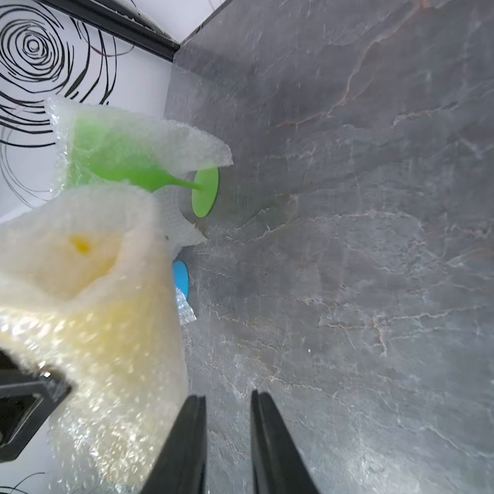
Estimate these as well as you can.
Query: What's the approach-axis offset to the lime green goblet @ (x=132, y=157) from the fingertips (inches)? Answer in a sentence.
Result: Projected onto the approach axis, the distance from the fingertips to the lime green goblet @ (x=132, y=157) comes to 10.1in.
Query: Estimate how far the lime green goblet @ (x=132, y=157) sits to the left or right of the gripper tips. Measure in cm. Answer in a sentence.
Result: The TCP must translate sideways to align with the lime green goblet @ (x=132, y=157), by 10.3cm to the left.
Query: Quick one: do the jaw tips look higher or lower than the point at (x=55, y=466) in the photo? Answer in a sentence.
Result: The jaw tips are higher in the photo.
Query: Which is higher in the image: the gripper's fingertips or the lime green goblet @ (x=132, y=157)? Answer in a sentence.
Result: In the image, the lime green goblet @ (x=132, y=157) appears higher than the gripper's fingertips.
